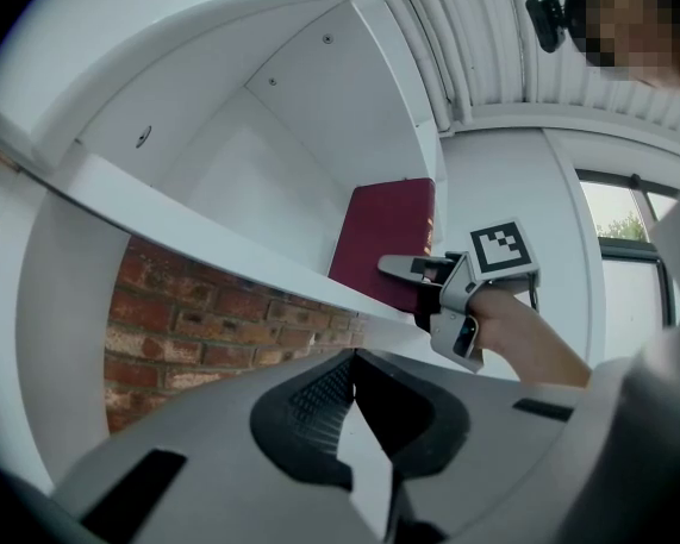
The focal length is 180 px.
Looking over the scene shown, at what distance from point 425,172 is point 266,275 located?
401 millimetres

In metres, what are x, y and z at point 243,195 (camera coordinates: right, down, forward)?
(-0.168, -0.129, 0.278)

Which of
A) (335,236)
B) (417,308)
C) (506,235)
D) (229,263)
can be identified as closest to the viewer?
(229,263)

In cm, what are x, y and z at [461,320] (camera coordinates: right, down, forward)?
(12.3, 5.2, 15.8)

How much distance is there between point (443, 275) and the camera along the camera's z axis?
18.4 cm

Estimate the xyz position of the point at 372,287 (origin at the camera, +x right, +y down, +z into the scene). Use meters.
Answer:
(0.046, 0.023, 0.256)

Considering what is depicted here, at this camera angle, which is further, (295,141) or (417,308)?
(295,141)

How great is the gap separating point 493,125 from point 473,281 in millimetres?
1558

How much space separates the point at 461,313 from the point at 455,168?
4.203 feet

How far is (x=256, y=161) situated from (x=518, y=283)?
1.398 feet

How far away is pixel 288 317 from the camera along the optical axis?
0.457 meters

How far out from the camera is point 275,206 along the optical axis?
33.0 centimetres

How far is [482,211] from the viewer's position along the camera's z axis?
2.602ft

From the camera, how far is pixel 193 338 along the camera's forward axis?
28.3cm

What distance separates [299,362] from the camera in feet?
0.297

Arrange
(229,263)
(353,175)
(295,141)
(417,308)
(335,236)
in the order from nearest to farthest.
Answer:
(229,263) → (417,308) → (295,141) → (353,175) → (335,236)

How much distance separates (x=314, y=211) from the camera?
40.9cm

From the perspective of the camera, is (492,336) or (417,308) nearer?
(492,336)

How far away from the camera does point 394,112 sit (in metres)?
0.229

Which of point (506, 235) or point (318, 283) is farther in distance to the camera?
point (506, 235)

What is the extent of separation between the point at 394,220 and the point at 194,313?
15.33 inches

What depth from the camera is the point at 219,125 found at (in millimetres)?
215

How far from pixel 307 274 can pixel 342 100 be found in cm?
32.1
